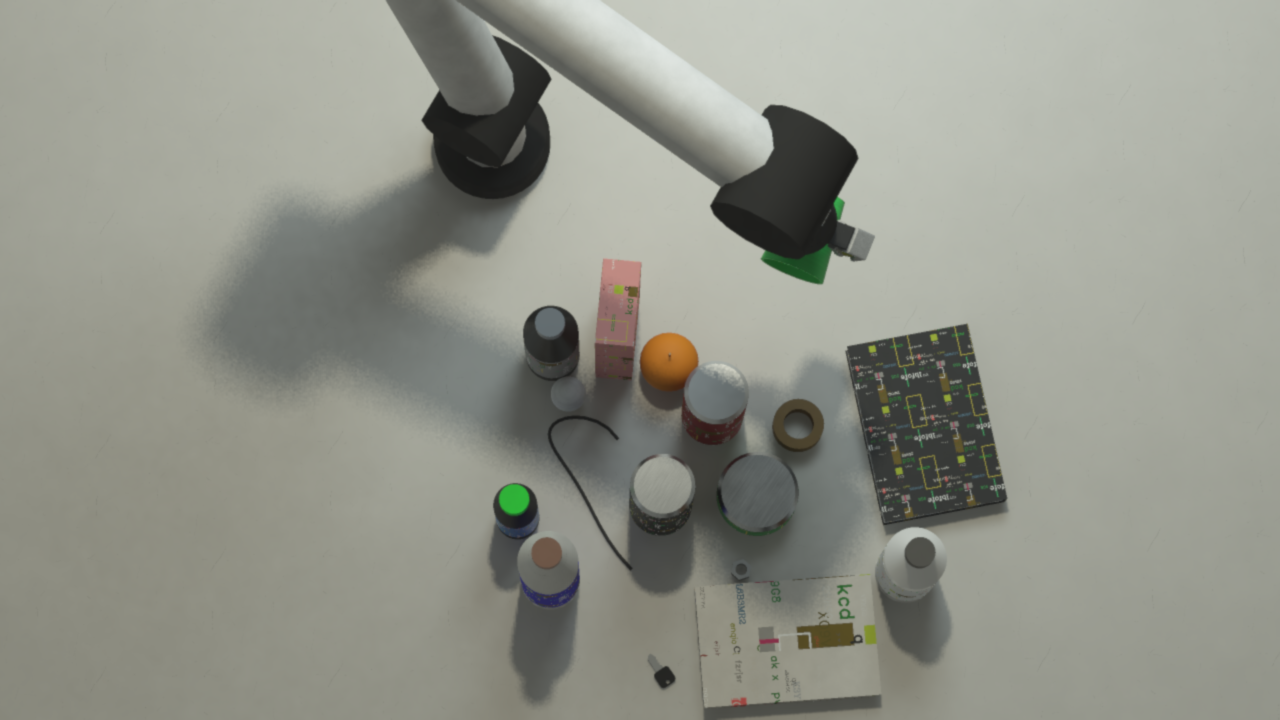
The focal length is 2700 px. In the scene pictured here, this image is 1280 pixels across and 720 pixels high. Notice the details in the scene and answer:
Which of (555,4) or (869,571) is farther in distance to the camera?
(869,571)

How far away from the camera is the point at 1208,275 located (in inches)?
114.42

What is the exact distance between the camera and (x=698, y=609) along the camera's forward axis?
280.0 centimetres

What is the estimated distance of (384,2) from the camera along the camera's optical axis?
296.3cm

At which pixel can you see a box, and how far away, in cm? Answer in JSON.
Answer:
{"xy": [617, 319], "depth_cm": 272.4}

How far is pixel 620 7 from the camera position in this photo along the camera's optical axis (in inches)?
116.73

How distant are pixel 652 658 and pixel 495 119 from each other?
58.0 cm

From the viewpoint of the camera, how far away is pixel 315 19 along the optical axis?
116.45 inches

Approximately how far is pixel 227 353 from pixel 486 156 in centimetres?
36.2

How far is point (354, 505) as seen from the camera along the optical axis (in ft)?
9.318

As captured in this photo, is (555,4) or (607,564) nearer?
(555,4)

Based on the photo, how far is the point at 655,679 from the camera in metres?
2.804

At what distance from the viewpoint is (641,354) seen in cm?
284.2

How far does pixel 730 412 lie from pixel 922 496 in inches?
9.37

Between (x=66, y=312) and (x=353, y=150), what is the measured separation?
1.154 ft

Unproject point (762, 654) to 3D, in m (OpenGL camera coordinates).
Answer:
(0.126, -0.304, -2.791)

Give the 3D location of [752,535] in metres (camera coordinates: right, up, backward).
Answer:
(0.118, -0.184, -2.831)
